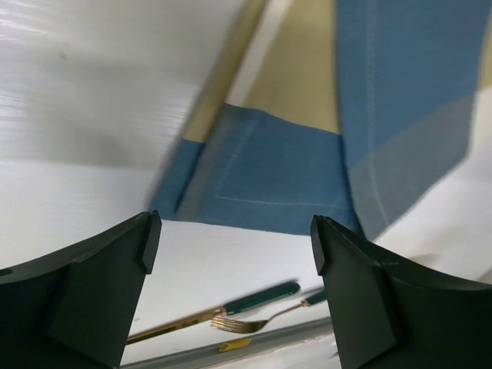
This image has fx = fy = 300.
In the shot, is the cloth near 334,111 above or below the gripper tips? Above.
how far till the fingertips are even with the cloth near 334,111 0.070 meters forward.
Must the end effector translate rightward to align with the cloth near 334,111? Yes.
